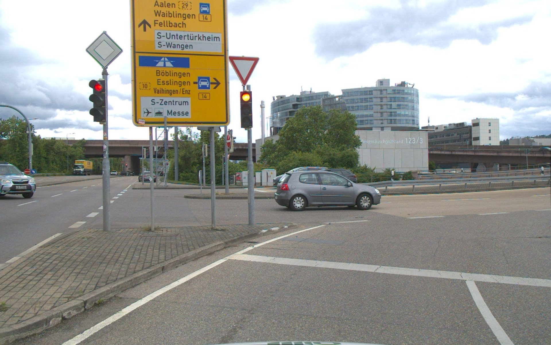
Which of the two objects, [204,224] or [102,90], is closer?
[102,90]

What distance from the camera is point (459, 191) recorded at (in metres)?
28.5

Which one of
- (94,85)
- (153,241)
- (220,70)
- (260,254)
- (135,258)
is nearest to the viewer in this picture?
(135,258)

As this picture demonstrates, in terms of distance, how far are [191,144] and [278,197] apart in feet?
165

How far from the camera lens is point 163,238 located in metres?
9.48

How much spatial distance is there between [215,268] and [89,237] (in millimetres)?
3842

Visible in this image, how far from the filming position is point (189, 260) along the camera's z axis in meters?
7.37

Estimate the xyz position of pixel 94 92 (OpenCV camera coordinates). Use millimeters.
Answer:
(-4164, -1658, 10414)

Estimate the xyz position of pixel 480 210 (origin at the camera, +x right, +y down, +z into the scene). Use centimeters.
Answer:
(743, 144, 1715)

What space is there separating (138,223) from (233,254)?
6.33 m

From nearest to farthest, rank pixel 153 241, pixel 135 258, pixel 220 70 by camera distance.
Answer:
1. pixel 135 258
2. pixel 153 241
3. pixel 220 70

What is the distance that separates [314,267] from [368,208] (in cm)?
1163

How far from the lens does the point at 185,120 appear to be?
1093 cm

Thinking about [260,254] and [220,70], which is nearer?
[260,254]

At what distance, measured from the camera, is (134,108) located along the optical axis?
1070 centimetres

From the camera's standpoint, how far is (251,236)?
997 cm

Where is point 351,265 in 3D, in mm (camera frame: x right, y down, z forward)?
(1153, 1458, 7414)

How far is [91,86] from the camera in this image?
1024 centimetres

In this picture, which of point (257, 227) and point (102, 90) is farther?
point (257, 227)

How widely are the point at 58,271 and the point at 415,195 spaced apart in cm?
2224

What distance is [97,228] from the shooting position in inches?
490

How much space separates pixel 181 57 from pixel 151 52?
70cm

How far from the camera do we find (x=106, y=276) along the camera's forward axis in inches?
240
